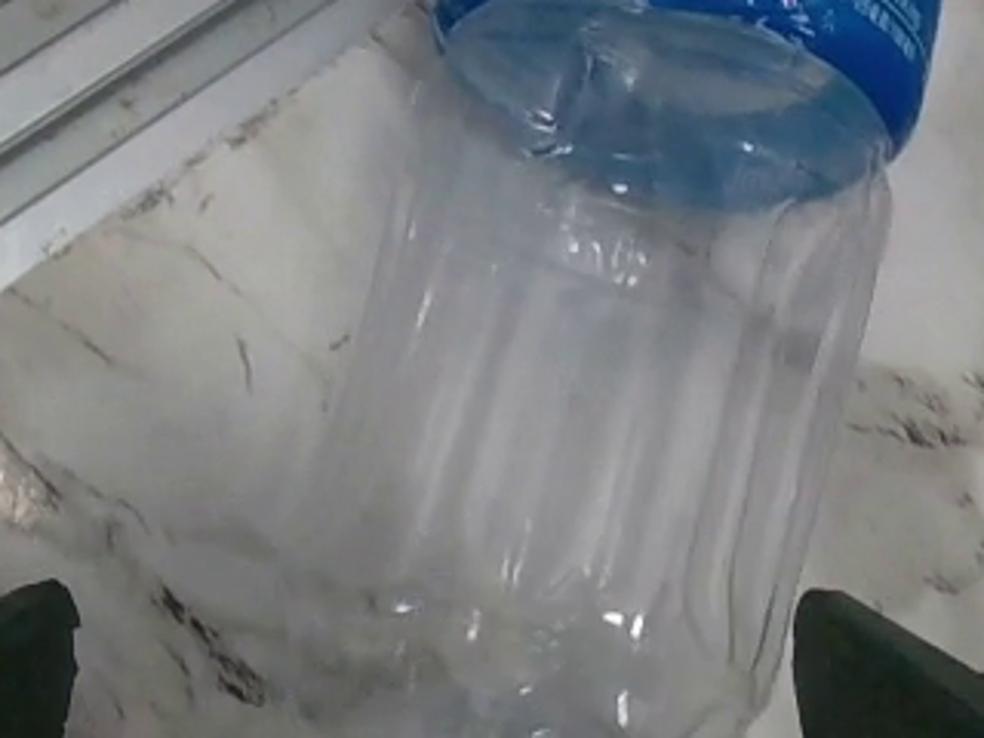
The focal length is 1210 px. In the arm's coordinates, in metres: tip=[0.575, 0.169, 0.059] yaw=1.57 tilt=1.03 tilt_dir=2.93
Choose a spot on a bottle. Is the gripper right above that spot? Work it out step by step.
Bottle: at (555, 511)
Spot straight below the gripper: (364, 616)
Gap right in the image ≈ 0.030 m
Gap up in the image ≈ 0.017 m
Image right, in the arm's axes = (cos(yaw), sin(yaw)) = (cos(1.57), sin(1.57)) = (0.001, 1.000)
Image up, in the arm's axes = (-sin(yaw), cos(yaw)) = (-1.000, 0.001)
Move = gap right · image right + gap up · image up = 0.030 · (0.001, 1.000) + 0.017 · (-1.000, 0.001) = (-0.017, 0.030) m
Goal = tip + move = (0.575, 0.169) + (-0.017, 0.030) = (0.558, 0.199) m
Distance to move = √((-0.017)² + 0.030²) = 0.034 m
Lined up (within 0.02 m)? 0.034 ≥ 0.02, so no
